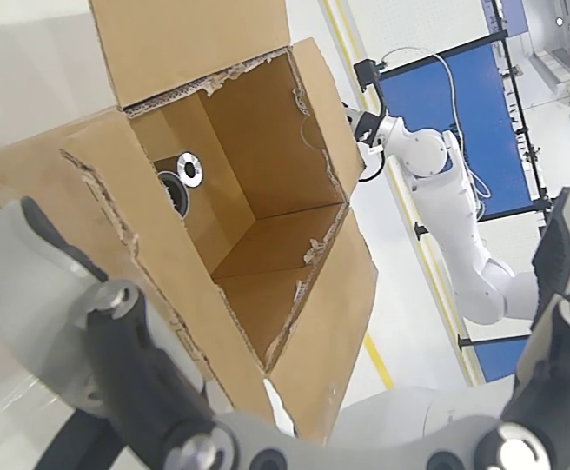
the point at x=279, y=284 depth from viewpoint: 0.5 metres
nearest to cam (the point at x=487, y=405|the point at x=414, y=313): the point at x=487, y=405
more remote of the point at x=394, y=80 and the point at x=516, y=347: the point at x=516, y=347
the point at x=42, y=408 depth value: 0.4 metres
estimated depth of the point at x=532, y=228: 3.4 metres
